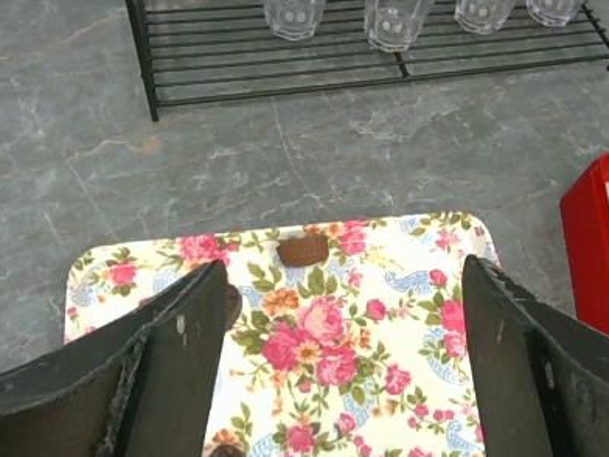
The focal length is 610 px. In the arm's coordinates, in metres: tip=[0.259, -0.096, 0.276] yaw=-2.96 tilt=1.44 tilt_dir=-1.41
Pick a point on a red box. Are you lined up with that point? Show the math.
Red box: at (578, 232)
Where the gripper would land, going straight down: (290, 455)
Offset right in the picture ≈ 0.209 m
Offset up in the picture ≈ 0.156 m
Picture right, in the arm's axes = (cos(yaw), sin(yaw)) = (cos(-2.96), sin(-2.96)) = (-0.984, -0.181)
Picture up, in the arm's axes = (-sin(yaw), cos(yaw)) = (0.181, -0.984)
Move = offset right * picture right + offset up * picture up = 0.209 * (-0.984, -0.181) + 0.156 * (0.181, -0.984) = (-0.177, -0.191) m
Target = tip + move = (0.259, -0.096) + (-0.177, -0.191) = (0.082, -0.287) m
Distance to move = sqrt((-0.177)^2 + (-0.191)^2) = 0.260 m
Lined up (within 0.02 m)? 0.260 >= 0.02, so no
